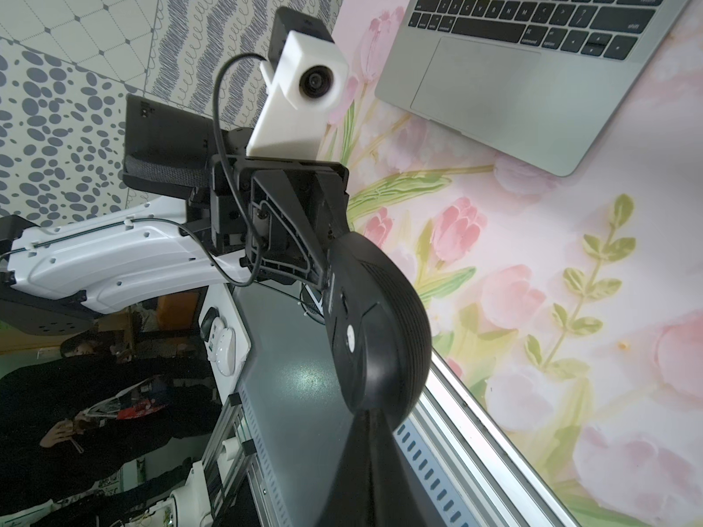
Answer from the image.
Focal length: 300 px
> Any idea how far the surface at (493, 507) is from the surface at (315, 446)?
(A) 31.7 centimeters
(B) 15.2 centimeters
A
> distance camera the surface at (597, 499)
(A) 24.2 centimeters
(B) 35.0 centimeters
A
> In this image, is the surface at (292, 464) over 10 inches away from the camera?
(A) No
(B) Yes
B
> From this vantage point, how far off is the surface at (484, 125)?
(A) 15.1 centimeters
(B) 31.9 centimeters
B
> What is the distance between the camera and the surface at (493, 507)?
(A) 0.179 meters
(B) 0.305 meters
B
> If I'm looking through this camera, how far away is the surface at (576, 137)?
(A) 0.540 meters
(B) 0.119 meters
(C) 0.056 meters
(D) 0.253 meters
D
